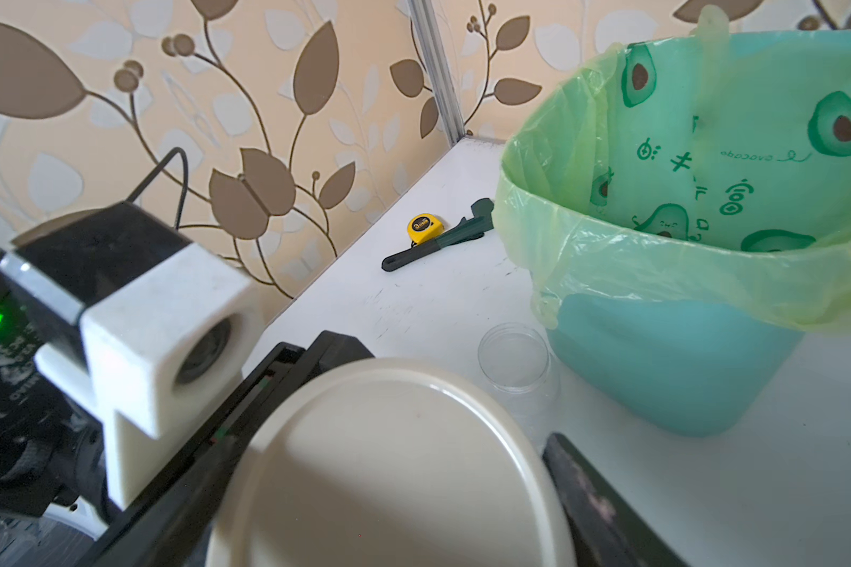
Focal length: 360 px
What's the spacing between the jaw tips and the held jar @ (395, 485) (cm)? Distance is 0.7 cm.
